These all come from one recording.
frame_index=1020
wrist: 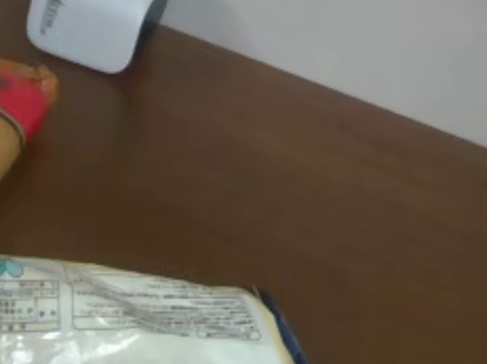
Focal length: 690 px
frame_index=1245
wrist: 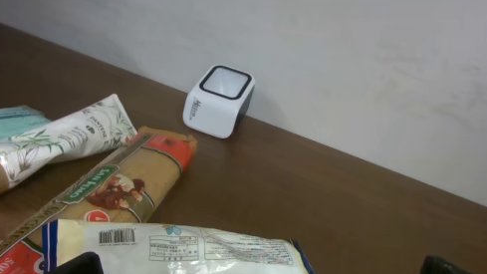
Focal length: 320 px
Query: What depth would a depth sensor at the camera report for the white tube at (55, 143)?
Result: Looks like 14.2 in.
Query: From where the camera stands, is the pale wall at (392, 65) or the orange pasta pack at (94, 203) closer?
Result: Looks like the orange pasta pack.
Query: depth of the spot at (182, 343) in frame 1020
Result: I'd estimate 11.2 in.
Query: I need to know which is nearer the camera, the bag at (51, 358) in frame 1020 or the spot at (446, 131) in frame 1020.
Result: The bag at (51, 358) in frame 1020 is closest.
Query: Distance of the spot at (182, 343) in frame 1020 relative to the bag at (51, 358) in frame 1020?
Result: They're about 2.1 in apart.
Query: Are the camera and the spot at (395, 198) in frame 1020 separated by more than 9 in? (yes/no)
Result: Yes
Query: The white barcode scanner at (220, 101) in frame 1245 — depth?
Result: The depth is 21.0 in.
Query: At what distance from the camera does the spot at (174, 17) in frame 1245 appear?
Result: Somewhere near 25.8 in.
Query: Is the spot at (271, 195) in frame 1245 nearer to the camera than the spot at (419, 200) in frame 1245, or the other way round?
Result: The spot at (271, 195) in frame 1245, by the look of it.
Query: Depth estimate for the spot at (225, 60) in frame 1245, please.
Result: About 25.5 in from the camera.
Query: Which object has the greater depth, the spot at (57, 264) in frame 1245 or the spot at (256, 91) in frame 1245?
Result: That's the spot at (256, 91) in frame 1245.
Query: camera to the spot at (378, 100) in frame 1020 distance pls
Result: Close to 25.0 in.
